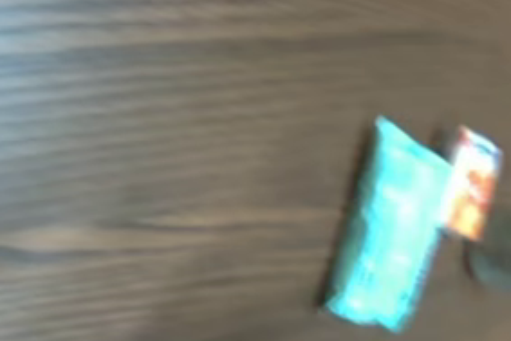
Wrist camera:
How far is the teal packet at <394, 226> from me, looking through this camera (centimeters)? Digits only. 38.9
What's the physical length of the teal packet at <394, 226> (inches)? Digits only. 5.0
